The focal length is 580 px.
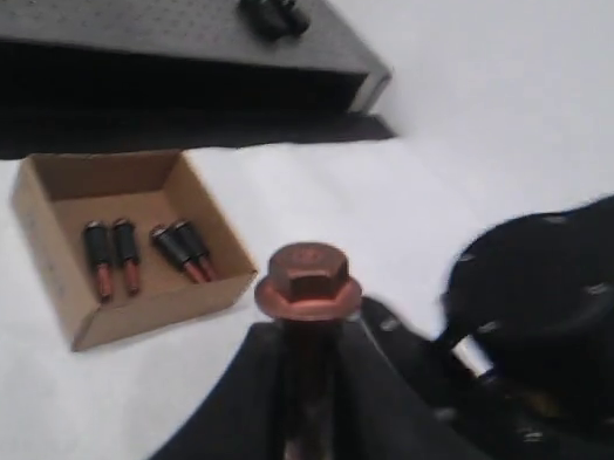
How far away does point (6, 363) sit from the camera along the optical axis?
1.231 feet

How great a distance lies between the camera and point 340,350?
10.2 cm

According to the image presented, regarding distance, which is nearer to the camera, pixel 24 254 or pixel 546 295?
pixel 546 295

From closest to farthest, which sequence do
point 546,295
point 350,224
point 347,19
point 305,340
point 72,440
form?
point 305,340 → point 546,295 → point 72,440 → point 350,224 → point 347,19

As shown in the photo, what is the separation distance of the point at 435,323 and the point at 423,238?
142 millimetres

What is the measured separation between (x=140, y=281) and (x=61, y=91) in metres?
0.237

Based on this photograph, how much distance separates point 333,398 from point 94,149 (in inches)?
19.91

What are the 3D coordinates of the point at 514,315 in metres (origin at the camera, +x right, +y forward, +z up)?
(0.072, 0.205, -0.030)

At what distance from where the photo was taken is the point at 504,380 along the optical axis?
0.753ft

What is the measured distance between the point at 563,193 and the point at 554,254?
1.925 ft

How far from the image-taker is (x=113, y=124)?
1.941 feet

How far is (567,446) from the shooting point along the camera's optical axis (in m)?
0.223

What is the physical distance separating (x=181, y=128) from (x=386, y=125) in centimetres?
38.3

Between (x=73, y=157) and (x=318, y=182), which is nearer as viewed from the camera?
(x=73, y=157)

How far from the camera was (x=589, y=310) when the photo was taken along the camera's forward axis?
190mm

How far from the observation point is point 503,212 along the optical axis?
2.638ft

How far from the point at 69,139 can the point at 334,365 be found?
20.16 inches

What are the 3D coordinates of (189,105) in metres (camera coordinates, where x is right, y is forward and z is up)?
(-0.141, 0.687, 0.149)

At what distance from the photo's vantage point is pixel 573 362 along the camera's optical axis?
0.649 feet

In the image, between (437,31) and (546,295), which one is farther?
(437,31)

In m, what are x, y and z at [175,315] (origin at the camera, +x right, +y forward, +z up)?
(-0.102, 0.450, -0.066)

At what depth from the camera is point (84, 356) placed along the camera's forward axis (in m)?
0.405

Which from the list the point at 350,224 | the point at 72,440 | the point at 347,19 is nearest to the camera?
the point at 72,440
